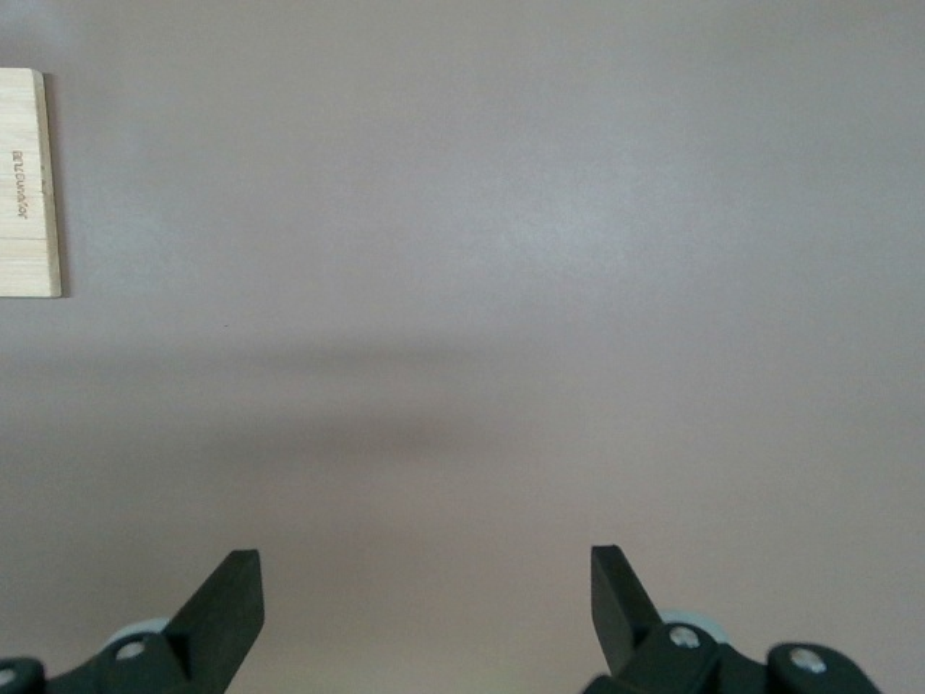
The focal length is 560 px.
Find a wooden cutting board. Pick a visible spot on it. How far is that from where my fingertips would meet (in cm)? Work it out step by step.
Where the fingertips would meet: at (429, 553), depth ≈ 16.4 cm
Wooden cutting board: at (31, 273), depth ≈ 60.2 cm
Forward = object depth - fingertip depth = 60.2 - 16.4 = 43.8 cm
Right of the fingertips ≈ -46.2 cm
Down from the fingertips ≈ -14.2 cm
Straight-line distance = √(forward² + right² + down²) = √(43.8² + (-46.2)² + (-14.2)²) = 65.2 cm
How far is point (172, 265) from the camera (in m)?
0.618
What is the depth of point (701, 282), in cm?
60.6
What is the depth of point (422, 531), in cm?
65.5
